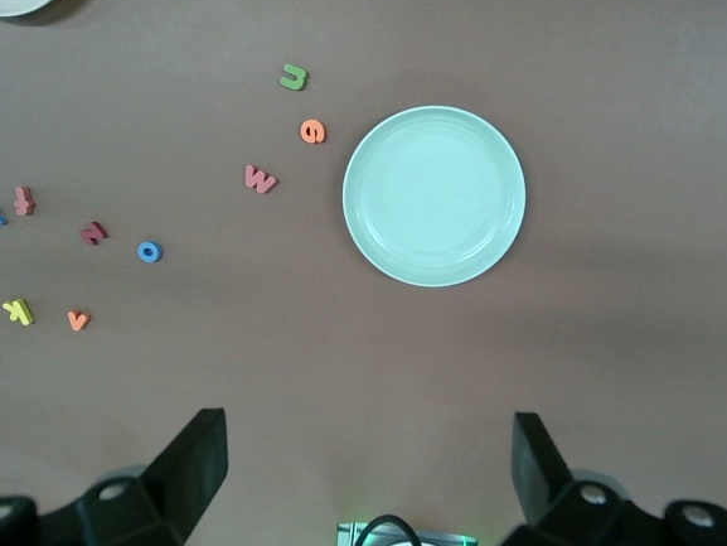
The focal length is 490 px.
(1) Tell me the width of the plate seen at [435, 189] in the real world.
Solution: 19.8 cm
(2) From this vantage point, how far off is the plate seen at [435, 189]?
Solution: 54.8 cm
